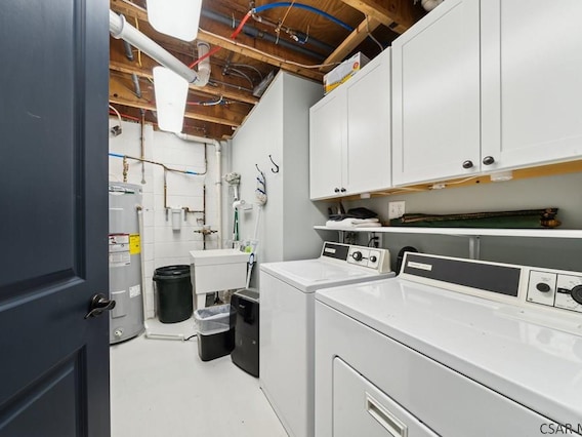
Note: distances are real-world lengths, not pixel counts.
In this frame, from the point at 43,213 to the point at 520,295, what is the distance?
1.62 metres

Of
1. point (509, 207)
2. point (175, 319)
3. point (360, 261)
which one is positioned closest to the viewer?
point (509, 207)

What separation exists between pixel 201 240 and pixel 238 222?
0.71 m

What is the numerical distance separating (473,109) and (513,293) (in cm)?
76

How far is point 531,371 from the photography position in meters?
0.54

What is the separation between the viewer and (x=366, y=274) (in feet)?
4.63

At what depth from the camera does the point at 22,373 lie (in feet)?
1.74

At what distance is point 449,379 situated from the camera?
1.99 ft

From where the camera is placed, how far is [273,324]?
1480mm

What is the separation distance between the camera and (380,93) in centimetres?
141

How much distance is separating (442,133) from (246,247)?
6.85ft

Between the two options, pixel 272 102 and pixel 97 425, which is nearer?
pixel 97 425

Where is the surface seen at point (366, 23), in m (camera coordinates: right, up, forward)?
(0.48, 1.28, 1.53)

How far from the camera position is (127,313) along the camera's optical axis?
237 cm

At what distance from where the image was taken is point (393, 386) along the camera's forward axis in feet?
2.40

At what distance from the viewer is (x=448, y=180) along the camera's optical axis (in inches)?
46.3

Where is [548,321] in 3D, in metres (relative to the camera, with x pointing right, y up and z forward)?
(0.83, -0.34, 0.80)

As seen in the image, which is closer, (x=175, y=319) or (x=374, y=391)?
(x=374, y=391)

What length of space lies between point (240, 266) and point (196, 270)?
1.43 feet

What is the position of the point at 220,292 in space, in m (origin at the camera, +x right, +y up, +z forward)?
(-1.04, -1.08, 3.27)

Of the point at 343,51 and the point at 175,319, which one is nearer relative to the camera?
the point at 343,51

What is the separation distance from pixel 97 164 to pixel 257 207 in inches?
70.5

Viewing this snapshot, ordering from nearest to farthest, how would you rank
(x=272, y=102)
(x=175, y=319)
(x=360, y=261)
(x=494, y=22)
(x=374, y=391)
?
(x=374, y=391), (x=494, y=22), (x=360, y=261), (x=272, y=102), (x=175, y=319)
